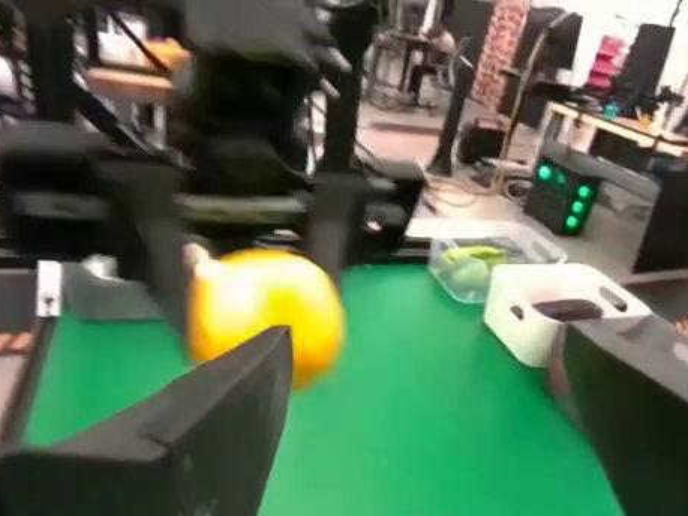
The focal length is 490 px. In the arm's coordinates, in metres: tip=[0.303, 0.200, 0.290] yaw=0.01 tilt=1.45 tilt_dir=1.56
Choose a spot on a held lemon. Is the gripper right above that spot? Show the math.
Held lemon: at (269, 306)
Spot straight below the gripper: below the image
Offset right in the image ≈ -0.046 m
Offset up in the image ≈ 0.037 m
Image right, in the arm's axes = (cos(yaw), sin(yaw)) = (cos(0.01), sin(0.01)) = (1.000, 0.010)
Image up, in the arm's axes = (-sin(yaw), cos(yaw)) = (-0.010, 1.000)
Move = offset right × image right + offset up × image up = -0.046 × (1.000, 0.010) + 0.037 × (-0.010, 1.000) = (-0.046, 0.037) m
Target = tip + move = (0.303, 0.200) + (-0.046, 0.037) = (0.257, 0.237) m
Distance to move = √((-0.046)² + 0.037²) = 0.059 m
Lined up (within 0.02 m)? 0.059 ≥ 0.02, so no
